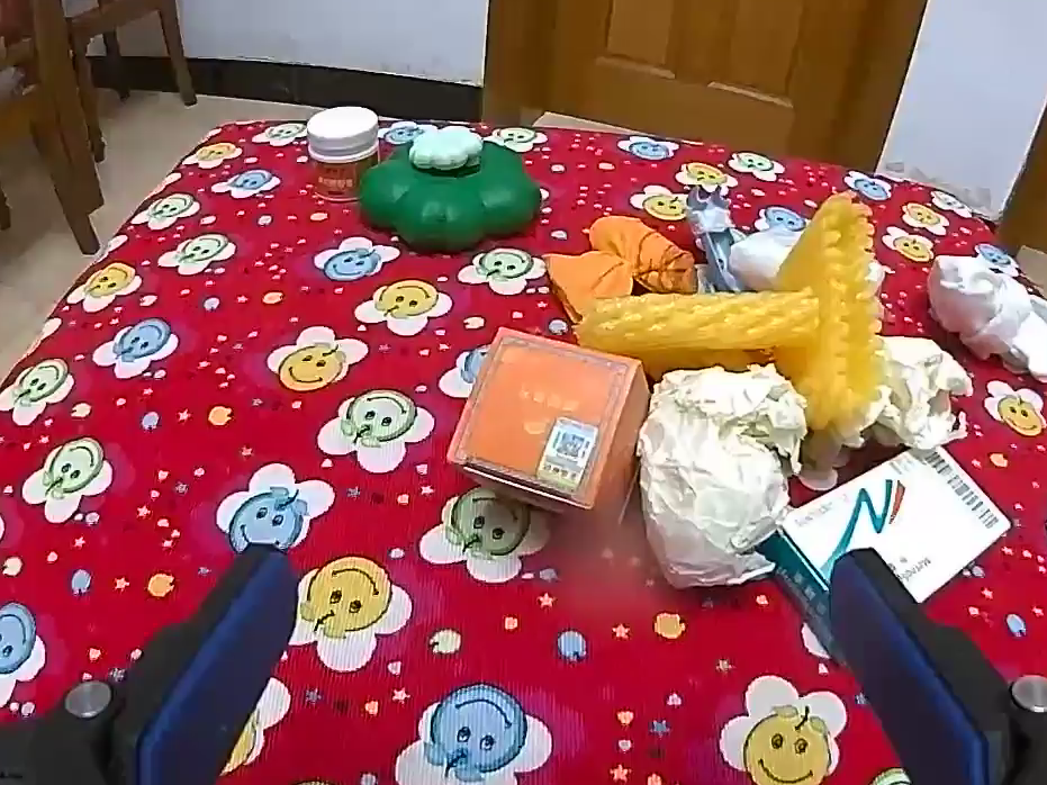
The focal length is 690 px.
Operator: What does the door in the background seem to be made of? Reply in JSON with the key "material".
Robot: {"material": "wood"}
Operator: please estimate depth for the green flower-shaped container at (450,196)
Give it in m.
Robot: 0.33 metres
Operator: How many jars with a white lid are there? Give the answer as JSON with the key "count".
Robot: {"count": 1}
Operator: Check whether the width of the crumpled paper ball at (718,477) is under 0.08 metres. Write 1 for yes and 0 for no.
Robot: 1
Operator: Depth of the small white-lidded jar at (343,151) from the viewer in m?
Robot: 0.35 metres
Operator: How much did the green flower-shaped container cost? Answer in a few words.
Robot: Can't tell from the photo.
